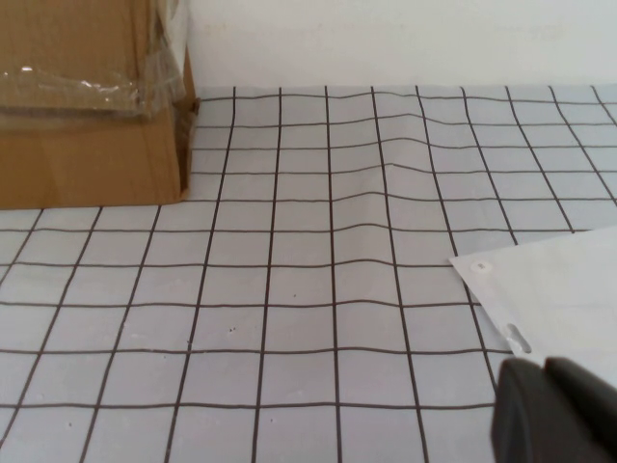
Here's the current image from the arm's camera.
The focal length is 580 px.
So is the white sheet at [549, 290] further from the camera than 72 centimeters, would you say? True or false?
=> False.
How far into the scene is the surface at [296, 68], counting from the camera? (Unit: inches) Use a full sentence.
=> Measured from the camera, the surface at [296, 68] is 24.7 inches away.
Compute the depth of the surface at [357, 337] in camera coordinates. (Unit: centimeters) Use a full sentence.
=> The z-distance from the camera to the surface at [357, 337] is 40.1 centimeters.
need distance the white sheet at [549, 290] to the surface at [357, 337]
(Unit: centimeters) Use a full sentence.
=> Measured in 3D, the distance from the white sheet at [549, 290] to the surface at [357, 337] is 15.2 centimeters.
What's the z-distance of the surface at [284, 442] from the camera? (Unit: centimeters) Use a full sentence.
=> In camera coordinates, the surface at [284, 442] has a depth of 34.4 centimeters.
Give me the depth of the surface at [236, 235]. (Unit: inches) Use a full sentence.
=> In camera coordinates, the surface at [236, 235] has a depth of 18.8 inches.
